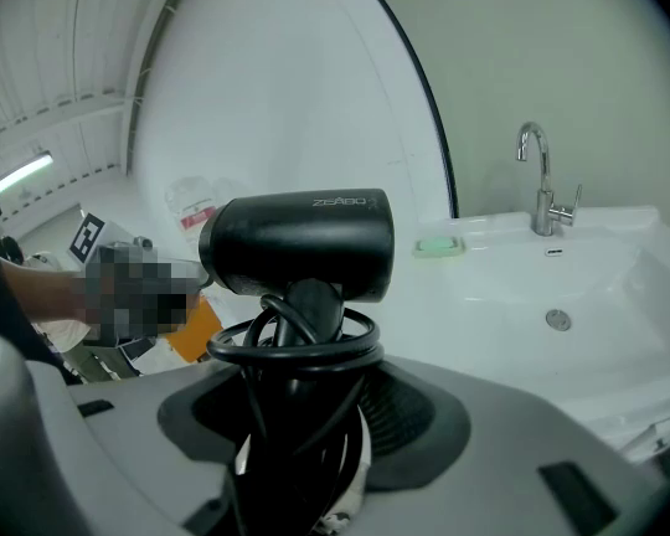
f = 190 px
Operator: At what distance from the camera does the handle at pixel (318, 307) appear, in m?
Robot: 0.099
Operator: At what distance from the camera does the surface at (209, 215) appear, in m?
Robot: 0.826
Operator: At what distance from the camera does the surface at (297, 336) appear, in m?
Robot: 0.092
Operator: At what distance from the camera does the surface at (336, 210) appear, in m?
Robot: 0.107
